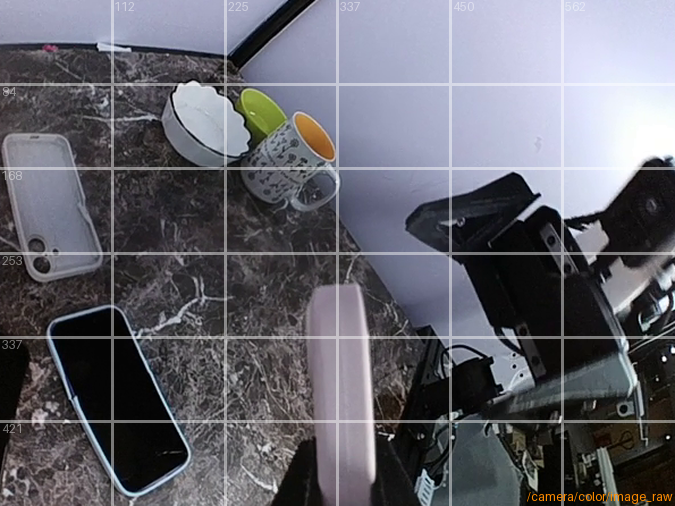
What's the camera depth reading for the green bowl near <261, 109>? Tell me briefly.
61.7 cm.
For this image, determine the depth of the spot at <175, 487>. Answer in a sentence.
I'd estimate 26.6 cm.
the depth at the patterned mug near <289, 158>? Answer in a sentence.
The depth is 50.8 cm.
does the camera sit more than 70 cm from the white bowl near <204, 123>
No.
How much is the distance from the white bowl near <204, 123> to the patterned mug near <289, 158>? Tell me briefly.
Approximately 12.9 cm.
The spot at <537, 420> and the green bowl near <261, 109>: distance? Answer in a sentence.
It comes to 60.1 cm.
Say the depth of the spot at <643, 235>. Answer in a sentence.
The spot at <643, 235> sits about 14.6 cm away.
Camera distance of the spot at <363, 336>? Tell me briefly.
8.2 cm, roughly.
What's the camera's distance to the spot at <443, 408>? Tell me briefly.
60.8 cm, roughly.
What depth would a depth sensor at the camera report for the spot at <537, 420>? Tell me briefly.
Maybe 16.7 cm.
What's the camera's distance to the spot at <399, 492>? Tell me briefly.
Estimated at 6.7 cm.
